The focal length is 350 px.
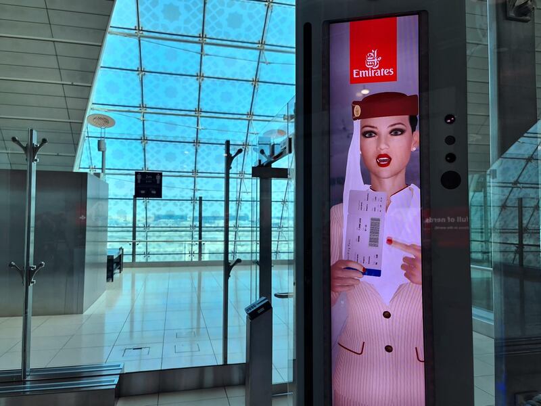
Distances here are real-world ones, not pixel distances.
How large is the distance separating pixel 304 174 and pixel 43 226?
15.6ft

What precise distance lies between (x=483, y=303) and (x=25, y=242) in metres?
3.32

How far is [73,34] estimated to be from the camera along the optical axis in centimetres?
867

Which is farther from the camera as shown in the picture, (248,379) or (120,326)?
(120,326)

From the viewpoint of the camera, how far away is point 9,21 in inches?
317

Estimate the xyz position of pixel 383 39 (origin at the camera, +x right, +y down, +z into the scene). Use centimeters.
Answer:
(29, -41, 88)

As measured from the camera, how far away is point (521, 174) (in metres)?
0.81

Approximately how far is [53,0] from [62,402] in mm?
8727

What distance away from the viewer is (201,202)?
18.8 ft

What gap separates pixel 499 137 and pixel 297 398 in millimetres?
812

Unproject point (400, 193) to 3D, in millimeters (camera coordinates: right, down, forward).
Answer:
(327, -25, 875)

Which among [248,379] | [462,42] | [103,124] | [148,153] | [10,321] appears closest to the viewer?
[462,42]

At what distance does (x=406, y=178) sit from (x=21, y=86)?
10.3 meters

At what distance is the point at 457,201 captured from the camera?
33.5 inches

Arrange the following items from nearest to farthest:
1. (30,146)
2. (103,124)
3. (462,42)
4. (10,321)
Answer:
(462,42), (30,146), (10,321), (103,124)

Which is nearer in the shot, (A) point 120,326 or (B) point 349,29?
(B) point 349,29

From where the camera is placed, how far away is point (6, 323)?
12.5 feet

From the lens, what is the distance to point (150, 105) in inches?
450

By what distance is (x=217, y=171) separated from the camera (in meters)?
4.65

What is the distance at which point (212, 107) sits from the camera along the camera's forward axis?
1196 cm

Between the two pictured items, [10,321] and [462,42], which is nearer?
[462,42]

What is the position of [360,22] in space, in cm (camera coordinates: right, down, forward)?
(23, -46, 89)

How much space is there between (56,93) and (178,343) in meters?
8.45
